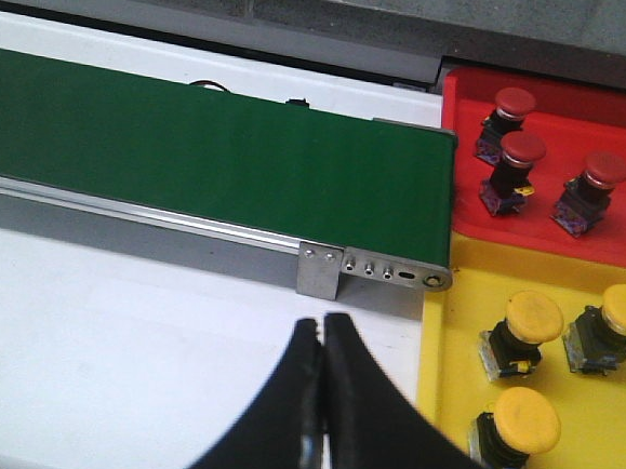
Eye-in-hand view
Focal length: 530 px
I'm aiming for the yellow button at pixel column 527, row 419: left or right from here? right
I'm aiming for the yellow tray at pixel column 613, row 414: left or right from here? right
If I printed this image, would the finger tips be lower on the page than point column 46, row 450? no
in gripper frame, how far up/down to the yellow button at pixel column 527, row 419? down: 149 millimeters
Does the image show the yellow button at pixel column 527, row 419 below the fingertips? yes
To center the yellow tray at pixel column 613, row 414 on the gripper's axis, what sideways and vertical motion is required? right: 211 millimeters, then down: 205 millimeters
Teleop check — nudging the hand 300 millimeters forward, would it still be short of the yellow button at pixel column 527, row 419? no
